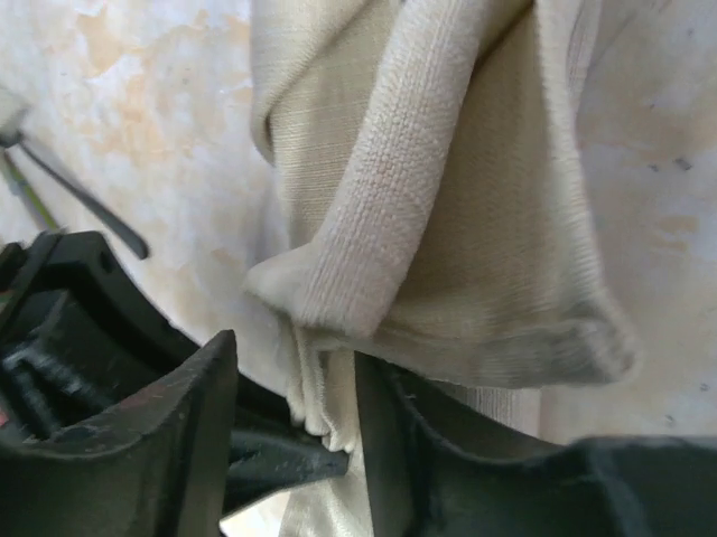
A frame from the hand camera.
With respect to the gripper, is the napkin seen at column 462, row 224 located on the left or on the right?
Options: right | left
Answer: right
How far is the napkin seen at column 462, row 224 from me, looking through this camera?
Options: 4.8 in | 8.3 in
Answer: 4.8 in
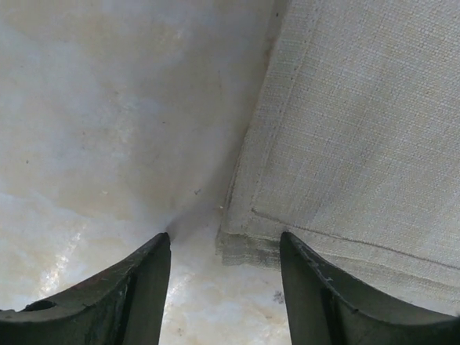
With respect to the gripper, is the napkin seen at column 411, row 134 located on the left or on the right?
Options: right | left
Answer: right
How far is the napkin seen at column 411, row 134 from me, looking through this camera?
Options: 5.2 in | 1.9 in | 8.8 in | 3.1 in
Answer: 5.2 in
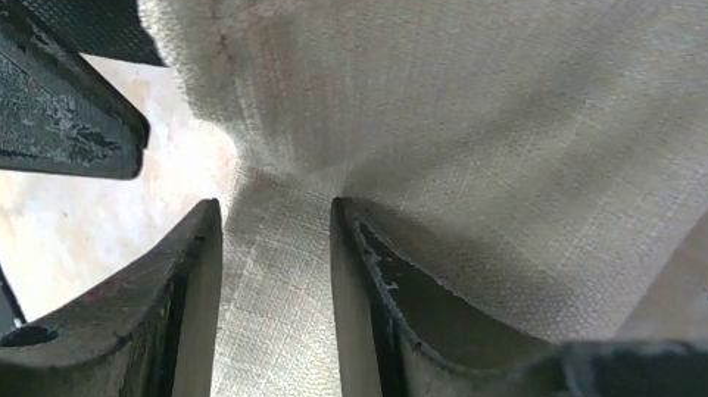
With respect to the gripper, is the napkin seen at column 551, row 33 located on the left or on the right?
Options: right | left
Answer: right
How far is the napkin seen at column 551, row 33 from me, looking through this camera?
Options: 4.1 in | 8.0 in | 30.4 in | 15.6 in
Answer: 4.1 in
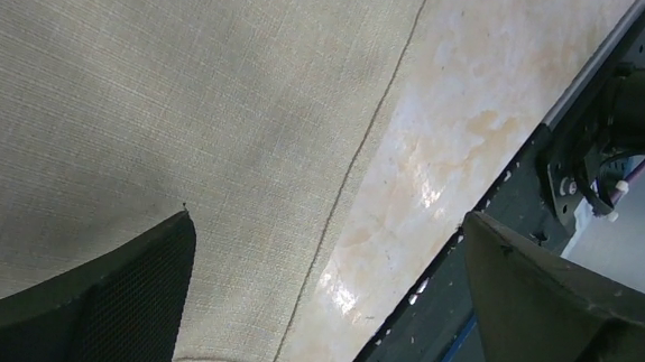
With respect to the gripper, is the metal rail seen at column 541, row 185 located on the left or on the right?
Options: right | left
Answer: right
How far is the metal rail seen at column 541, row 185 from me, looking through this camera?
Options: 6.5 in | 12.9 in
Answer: 12.9 in
